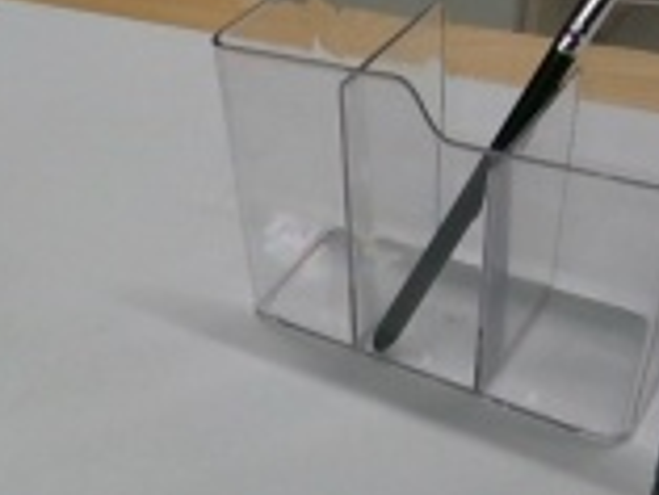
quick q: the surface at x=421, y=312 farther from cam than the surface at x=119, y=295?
no

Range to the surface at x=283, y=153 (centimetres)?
27 cm

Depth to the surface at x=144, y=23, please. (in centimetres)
53 cm

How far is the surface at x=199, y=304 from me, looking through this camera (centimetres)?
32 cm

